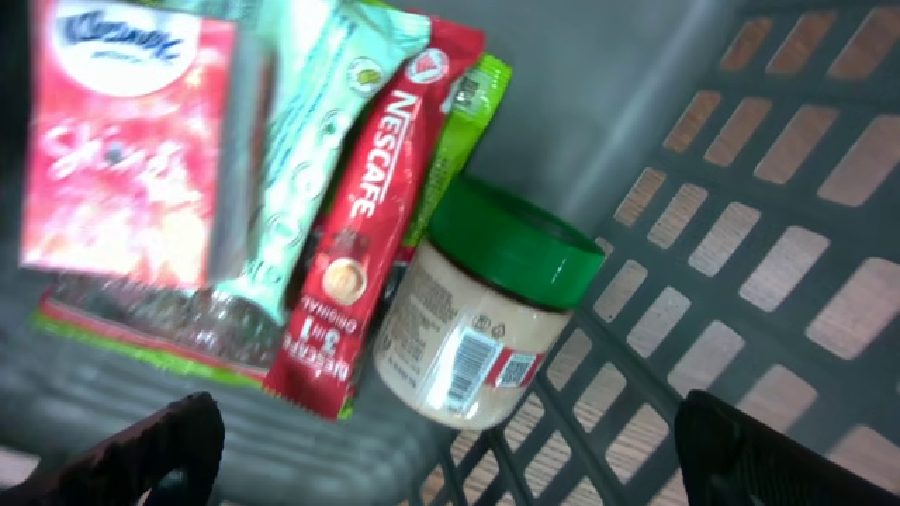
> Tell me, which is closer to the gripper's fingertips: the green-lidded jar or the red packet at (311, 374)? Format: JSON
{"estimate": "green-lidded jar"}
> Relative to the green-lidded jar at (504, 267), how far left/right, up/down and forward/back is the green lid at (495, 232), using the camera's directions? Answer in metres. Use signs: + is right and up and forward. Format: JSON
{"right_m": -0.003, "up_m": 0.012, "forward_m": 0.000}
